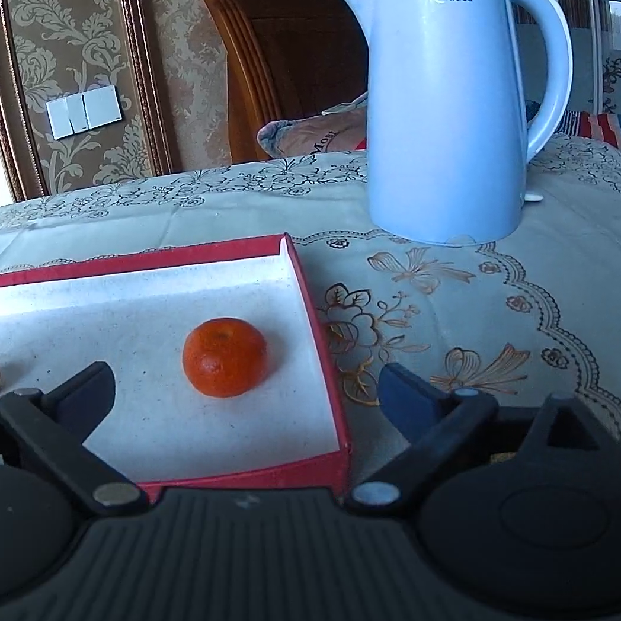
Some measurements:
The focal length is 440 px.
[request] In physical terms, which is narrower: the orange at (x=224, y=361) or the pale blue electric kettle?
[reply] orange
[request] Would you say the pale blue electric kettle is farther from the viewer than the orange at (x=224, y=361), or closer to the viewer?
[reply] farther
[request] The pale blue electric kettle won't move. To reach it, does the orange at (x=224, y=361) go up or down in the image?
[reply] up
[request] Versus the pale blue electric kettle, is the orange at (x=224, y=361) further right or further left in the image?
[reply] left
